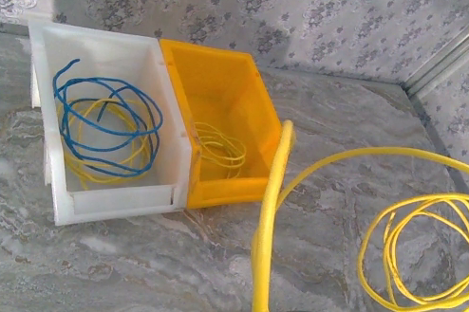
Prompt: In relation to the white plastic bin at (132, 58), is the orange plastic bin at (218, 85) right or left in the image?
Response: right

Prompt: Is the white plastic bin at (132, 58) too wide for a parallel gripper with a 6 centimeters stroke?
Response: yes

